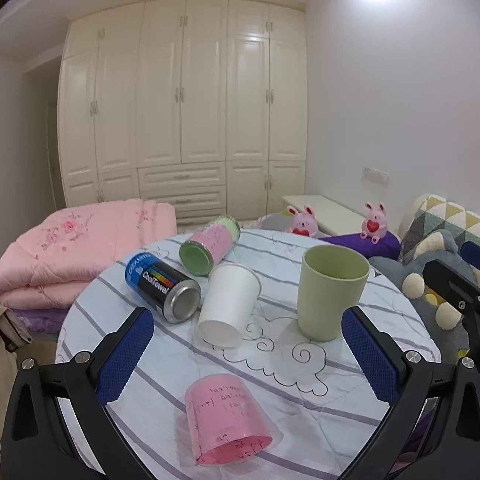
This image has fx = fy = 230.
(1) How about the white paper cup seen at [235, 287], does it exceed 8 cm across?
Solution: Nope.
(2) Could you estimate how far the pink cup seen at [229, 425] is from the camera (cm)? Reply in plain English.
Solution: The pink cup seen at [229, 425] sits 11.2 cm from the camera.
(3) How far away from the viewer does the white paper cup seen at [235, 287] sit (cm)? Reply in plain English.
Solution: The white paper cup seen at [235, 287] lies at roughly 26.5 cm from the camera.
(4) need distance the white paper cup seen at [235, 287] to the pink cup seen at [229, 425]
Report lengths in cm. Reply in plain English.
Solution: Taking depth into account, the white paper cup seen at [235, 287] and the pink cup seen at [229, 425] are 16.6 cm apart.
